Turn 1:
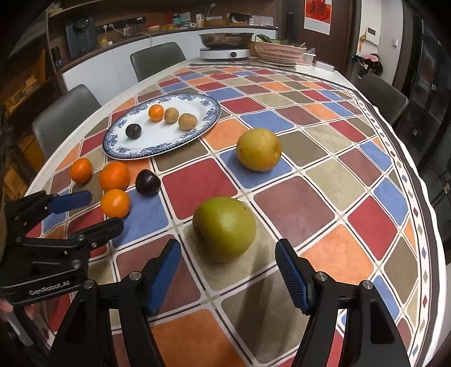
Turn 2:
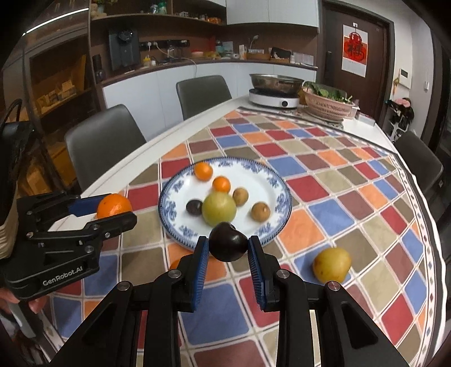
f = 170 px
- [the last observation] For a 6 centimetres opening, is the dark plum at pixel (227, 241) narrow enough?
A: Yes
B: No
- A: Yes
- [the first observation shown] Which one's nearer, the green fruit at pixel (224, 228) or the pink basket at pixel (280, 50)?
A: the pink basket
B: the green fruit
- B: the green fruit
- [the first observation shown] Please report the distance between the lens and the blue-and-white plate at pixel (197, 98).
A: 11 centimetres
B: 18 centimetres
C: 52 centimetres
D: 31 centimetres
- D: 31 centimetres
